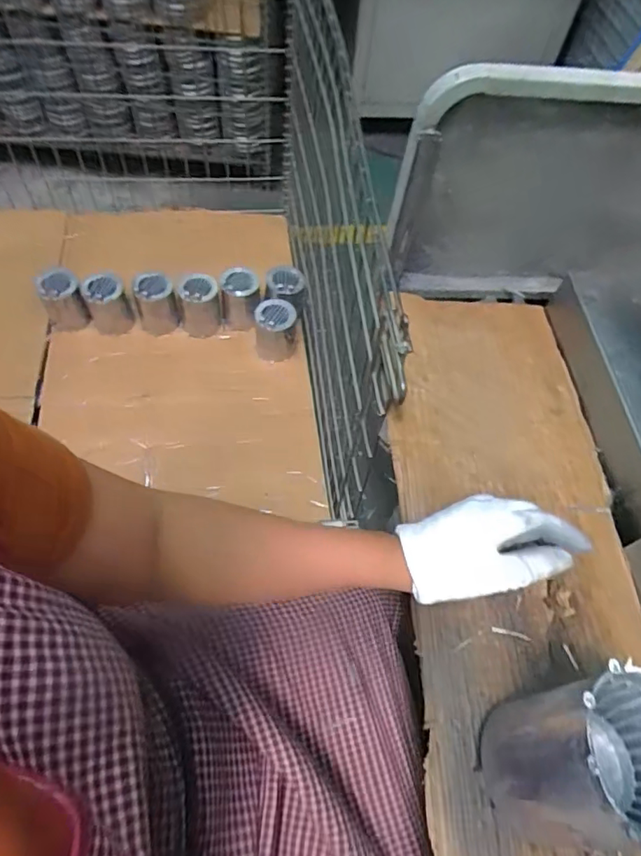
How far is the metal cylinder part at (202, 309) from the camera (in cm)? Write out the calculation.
Edges: (195, 273), (204, 338)
Physical span: about 14.8 cm
Span in the image = sqrt((204 - 195)^2 + (338 - 273)^2) = 66 px
Focal length: about 530 px
Distance from the camera = focal length * physical span / span in the image = 530 * 14.8 / 66 = 118.8 cm
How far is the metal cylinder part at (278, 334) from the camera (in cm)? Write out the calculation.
Edges: (275, 298), (275, 362)
Physical span: about 14.0 cm
Span in the image = 362 - 298 = 64 px
Distance from the camera = focal length * physical span / span in the image = 530 * 14.0 / 64 = 115.9 cm
